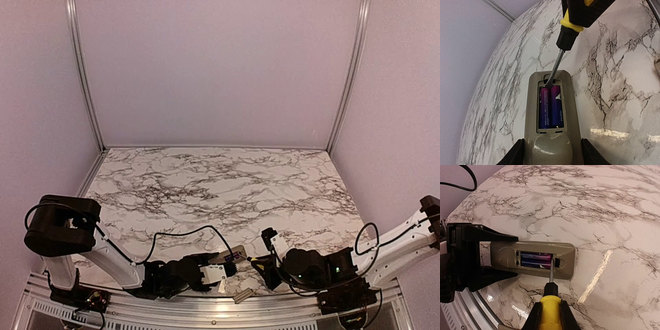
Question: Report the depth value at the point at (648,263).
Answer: ~13.6 centimeters

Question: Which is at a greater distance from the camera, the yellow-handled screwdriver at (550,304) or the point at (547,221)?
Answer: The point at (547,221)

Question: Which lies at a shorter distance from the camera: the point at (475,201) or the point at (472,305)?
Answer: The point at (472,305)

